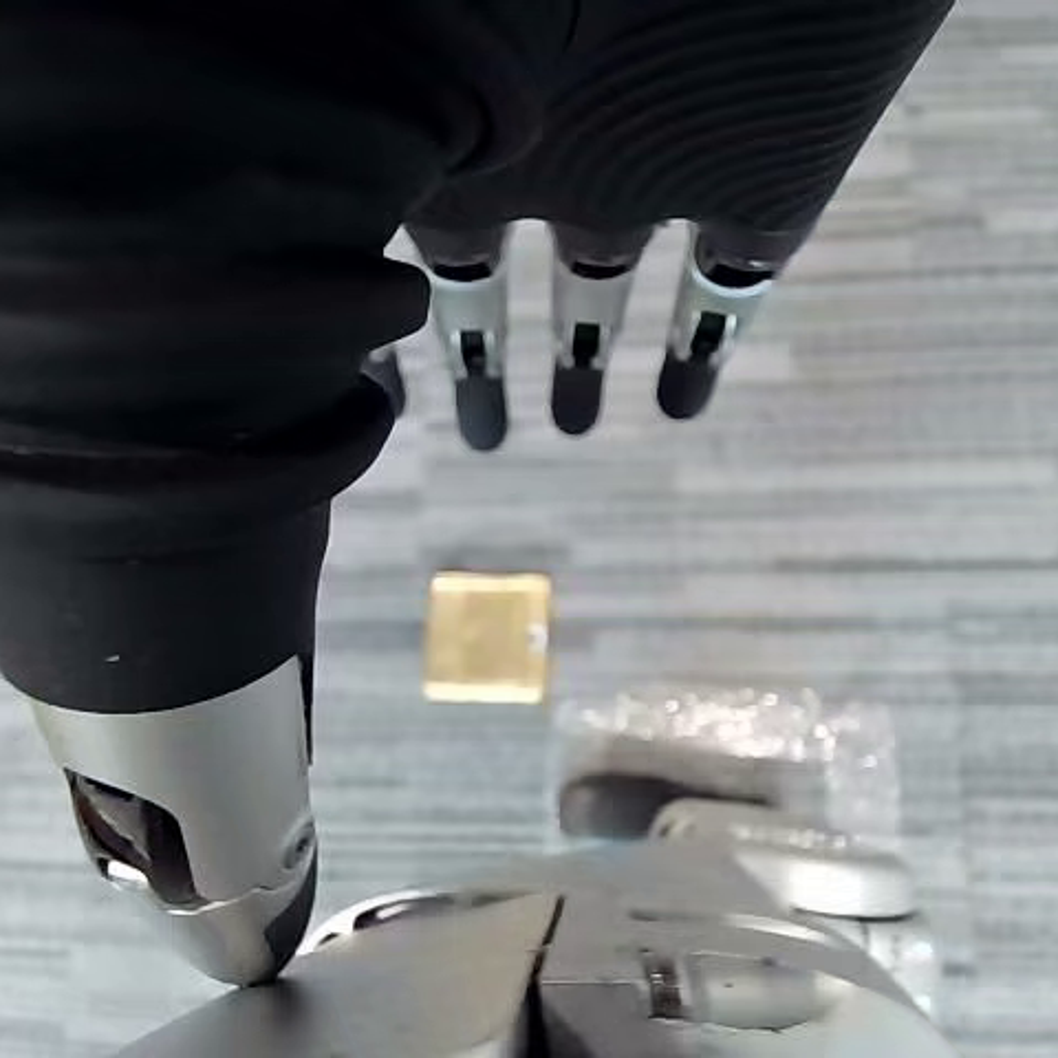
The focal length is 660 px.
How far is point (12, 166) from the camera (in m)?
0.036
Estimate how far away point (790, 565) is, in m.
0.607
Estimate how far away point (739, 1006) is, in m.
0.139
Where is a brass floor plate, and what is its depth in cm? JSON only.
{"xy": [488, 638], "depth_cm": 61.6}
